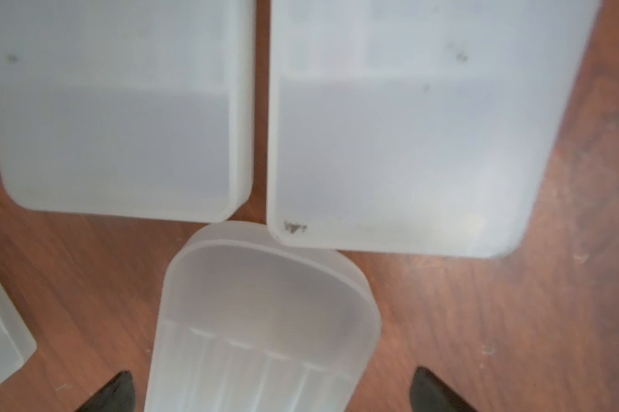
As seen in the photo, from the gripper the frosted case seen at (425,57) is off to the right.
The white storage box seen at (112,49) is placed, relative to the frosted case seen at (425,57), to the left in this shot.
